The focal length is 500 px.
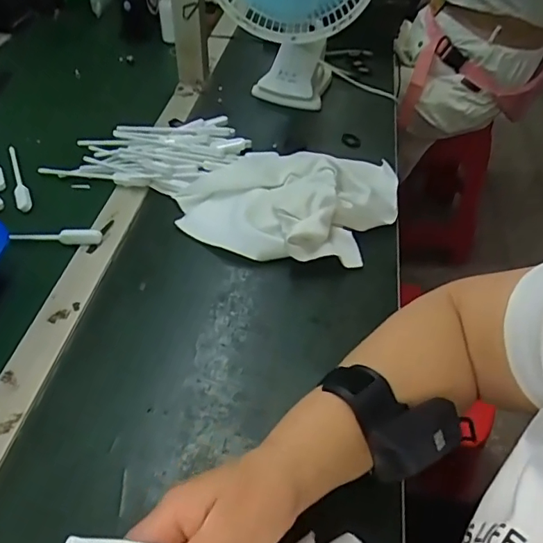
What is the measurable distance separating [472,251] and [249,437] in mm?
1401

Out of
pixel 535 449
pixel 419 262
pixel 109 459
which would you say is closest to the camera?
pixel 535 449

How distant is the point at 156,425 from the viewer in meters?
0.402

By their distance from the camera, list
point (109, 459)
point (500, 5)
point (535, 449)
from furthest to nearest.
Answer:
1. point (500, 5)
2. point (109, 459)
3. point (535, 449)

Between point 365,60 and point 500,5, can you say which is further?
point 500,5

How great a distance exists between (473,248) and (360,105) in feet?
3.231

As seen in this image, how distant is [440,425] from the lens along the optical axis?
32.3cm

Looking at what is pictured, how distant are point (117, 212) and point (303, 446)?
1.219ft

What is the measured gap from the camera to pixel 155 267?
522 mm

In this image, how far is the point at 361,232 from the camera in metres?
0.549

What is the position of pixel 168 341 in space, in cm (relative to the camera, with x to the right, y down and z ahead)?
(-9.5, 6.5, 46.1)

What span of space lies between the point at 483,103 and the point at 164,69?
707 millimetres

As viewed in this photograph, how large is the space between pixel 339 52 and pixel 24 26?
0.599 m

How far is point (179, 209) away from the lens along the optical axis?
58.4 centimetres

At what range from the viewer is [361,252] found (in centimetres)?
52.6

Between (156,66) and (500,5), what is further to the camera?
(500,5)

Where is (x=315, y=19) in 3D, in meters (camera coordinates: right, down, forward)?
(0.062, -0.356, 0.708)

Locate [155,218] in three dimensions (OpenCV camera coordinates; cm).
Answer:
(-13.3, -6.1, 57.3)

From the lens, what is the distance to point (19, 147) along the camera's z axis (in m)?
0.670

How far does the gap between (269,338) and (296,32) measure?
0.465 meters

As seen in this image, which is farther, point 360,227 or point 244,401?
point 360,227

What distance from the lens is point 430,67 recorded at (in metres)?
1.124

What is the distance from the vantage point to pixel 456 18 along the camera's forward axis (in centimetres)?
104.5
